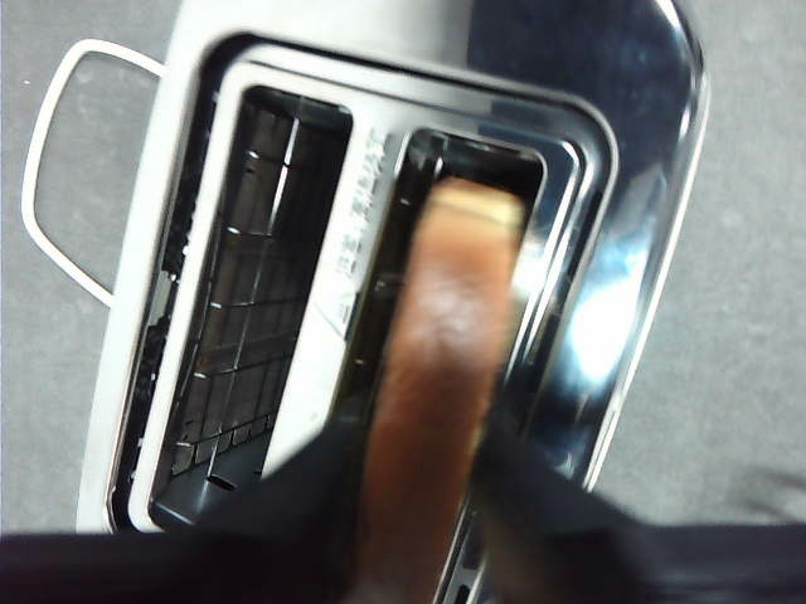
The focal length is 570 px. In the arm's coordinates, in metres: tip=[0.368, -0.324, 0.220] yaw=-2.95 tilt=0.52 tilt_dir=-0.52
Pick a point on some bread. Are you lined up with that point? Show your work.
Bread: at (435, 379)
Where the gripper would land: (444, 401)
Gap right in the picture ≈ 0.018 m
Gap up in the picture ≈ 0.015 m
Picture right, in the arm's axes = (cos(yaw), sin(yaw)) = (cos(-2.95), sin(-2.95)) = (-0.982, -0.190)
Picture up, in the arm's axes = (-sin(yaw), cos(yaw)) = (0.190, -0.982)
Move = gap right * picture right + gap up * picture up = 0.018 * (-0.982, -0.190) + 0.015 * (0.190, -0.982) = (-0.015, -0.018) m
Target = tip + move = (0.368, -0.324) + (-0.015, -0.018) = (0.353, -0.342) m
Length of the move = sqrt((-0.015)^2 + (-0.018)^2) = 0.023 m
Lined up (within 0.02 m)? 0.023 >= 0.02, so no
